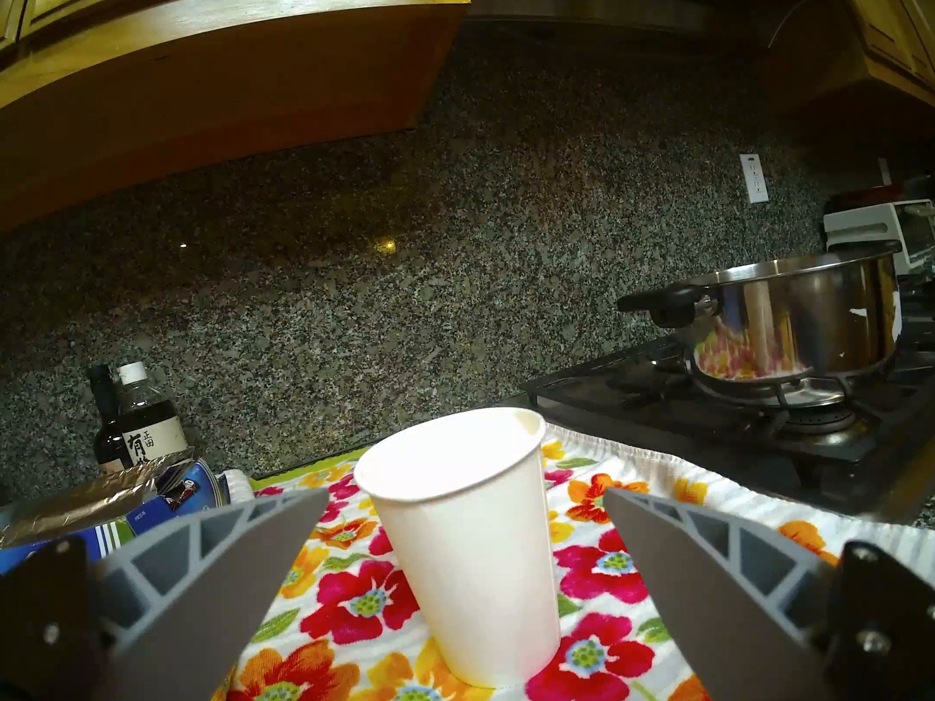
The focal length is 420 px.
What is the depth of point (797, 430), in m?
0.28
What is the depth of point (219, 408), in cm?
57.9
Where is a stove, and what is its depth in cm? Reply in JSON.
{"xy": [857, 454], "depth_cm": 21.4}
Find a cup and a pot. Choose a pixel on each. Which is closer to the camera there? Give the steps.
Cup: pixel (482, 451), depth ≈ 21.3 cm
Pot: pixel (779, 332), depth ≈ 28.7 cm
Compare the depths: 21.3 < 28.7
Closer: cup
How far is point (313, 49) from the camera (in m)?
0.39
